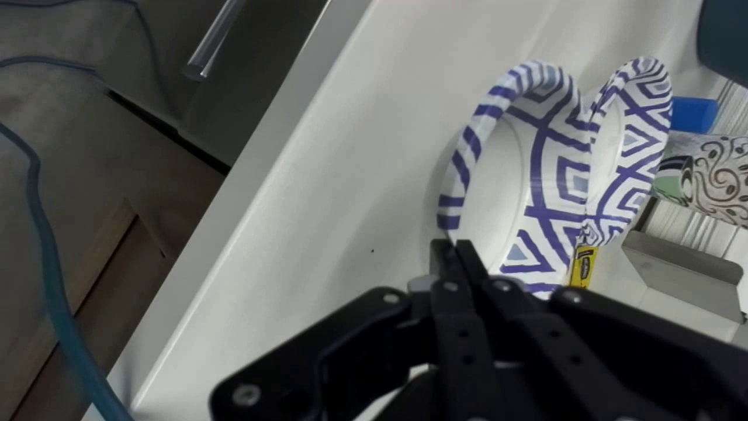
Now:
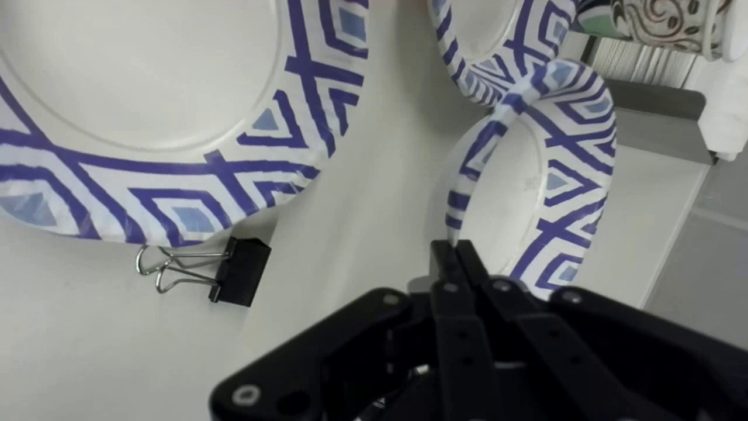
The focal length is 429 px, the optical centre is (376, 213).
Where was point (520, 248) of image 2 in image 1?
hidden
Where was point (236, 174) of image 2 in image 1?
hidden
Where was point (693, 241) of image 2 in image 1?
hidden
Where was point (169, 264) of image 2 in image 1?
hidden
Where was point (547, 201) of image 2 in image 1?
hidden
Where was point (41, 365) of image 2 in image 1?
hidden
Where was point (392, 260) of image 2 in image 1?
hidden
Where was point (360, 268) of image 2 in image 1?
hidden
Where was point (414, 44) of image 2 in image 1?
hidden
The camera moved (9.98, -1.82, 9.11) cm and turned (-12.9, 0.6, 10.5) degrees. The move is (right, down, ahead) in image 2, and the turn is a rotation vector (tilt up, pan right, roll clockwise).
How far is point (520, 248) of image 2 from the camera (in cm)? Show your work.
Match in image 1: hidden, so can't triangulate
Depth: about 24.1 cm
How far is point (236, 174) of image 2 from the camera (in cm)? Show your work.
Match in image 1: hidden, so can't triangulate
Depth: about 18.1 cm
